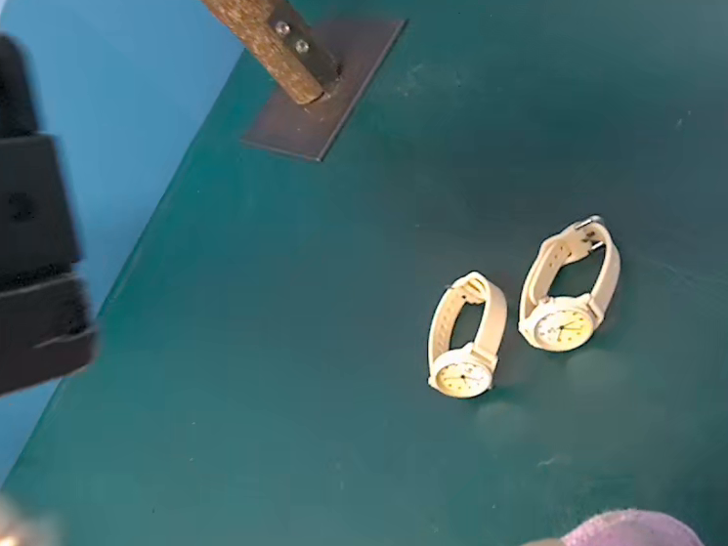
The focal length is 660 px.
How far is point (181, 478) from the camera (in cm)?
50.0
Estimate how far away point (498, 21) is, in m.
0.522
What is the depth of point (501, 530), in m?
0.330
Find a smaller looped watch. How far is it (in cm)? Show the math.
Location: (457, 368)
Opposite edges: (452, 395), (479, 273)
Size in the image = sqrt((479 - 452)**2 + (395 - 273)**2) = 125 px
Real size ~ 6.9 cm
Depth = focal length * real size / size in the image = 660 * 6.9 / 125 = 36.4 cm
